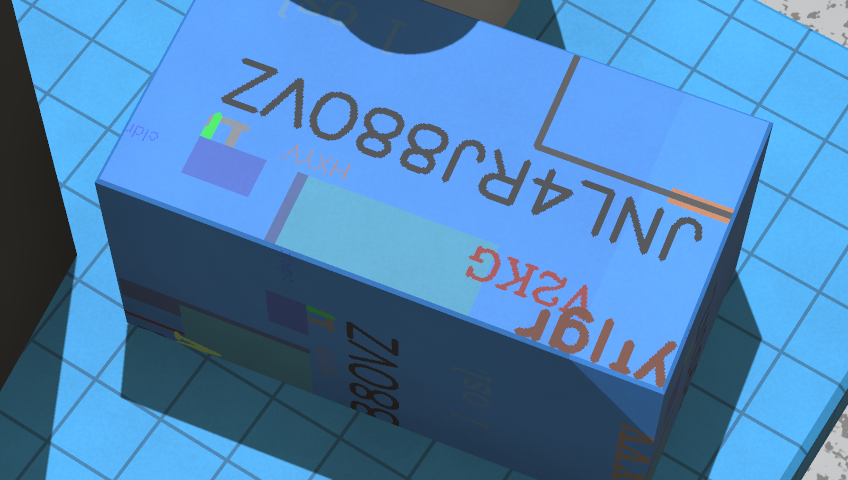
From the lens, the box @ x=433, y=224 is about 51.7 cm away.
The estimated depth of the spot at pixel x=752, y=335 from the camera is 58.2 cm.
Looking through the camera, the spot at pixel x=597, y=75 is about 53.4 cm away.
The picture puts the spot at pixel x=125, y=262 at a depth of 55.2 cm.
